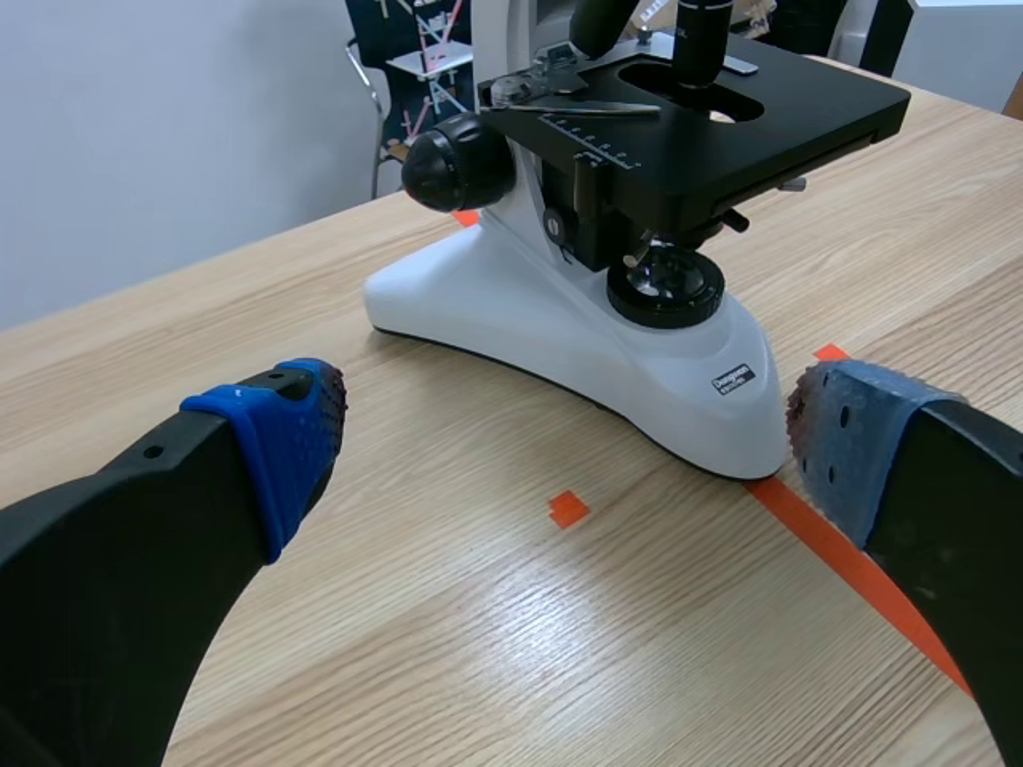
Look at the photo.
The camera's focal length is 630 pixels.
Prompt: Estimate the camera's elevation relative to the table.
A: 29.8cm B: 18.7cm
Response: A

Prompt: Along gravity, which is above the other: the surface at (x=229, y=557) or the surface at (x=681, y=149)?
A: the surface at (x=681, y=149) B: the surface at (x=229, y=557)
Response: B

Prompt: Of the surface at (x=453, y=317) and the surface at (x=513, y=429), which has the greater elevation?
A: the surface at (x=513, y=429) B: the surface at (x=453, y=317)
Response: B

